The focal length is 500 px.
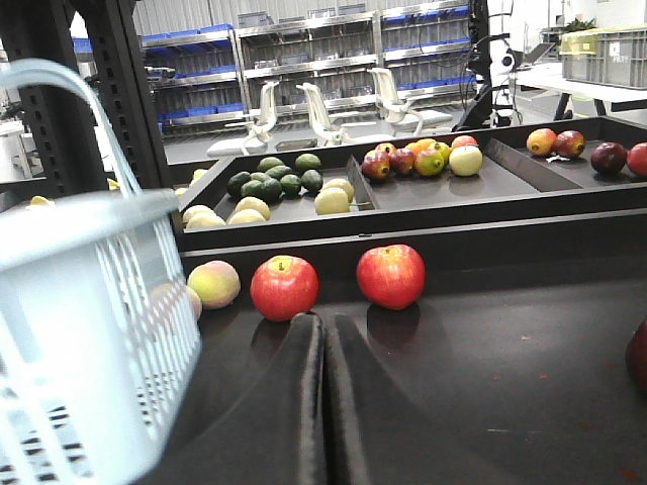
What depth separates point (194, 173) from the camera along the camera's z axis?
1604 mm

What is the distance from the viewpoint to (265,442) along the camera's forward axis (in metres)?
0.067

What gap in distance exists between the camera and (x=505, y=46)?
2.074m

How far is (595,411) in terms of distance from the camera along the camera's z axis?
1.580ft

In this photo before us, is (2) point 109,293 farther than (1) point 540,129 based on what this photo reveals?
No

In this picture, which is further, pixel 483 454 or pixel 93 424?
pixel 483 454

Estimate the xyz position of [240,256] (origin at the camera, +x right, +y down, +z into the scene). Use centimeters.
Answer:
(-13.1, 4.7, 81.7)

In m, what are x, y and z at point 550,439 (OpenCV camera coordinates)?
(0.209, 0.192, 0.456)

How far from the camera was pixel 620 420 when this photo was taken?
0.467 metres

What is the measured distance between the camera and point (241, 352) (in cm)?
65.9

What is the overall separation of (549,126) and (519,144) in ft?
0.320

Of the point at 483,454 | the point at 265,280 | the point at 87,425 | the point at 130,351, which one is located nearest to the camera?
the point at 87,425

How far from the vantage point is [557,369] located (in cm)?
54.9

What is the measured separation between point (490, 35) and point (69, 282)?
218.8 cm

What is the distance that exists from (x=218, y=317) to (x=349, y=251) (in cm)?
22.9

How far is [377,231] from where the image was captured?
2.987 feet

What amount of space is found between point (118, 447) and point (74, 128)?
0.660 meters

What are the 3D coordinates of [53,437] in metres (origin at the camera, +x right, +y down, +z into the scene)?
(-0.159, 0.125, 0.301)

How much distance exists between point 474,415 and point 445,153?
97.6 centimetres

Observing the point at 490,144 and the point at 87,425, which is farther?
the point at 490,144

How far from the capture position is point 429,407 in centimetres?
51.6

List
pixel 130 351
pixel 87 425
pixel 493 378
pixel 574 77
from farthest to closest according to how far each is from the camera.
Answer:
pixel 574 77, pixel 493 378, pixel 130 351, pixel 87 425

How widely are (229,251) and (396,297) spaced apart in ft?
0.970
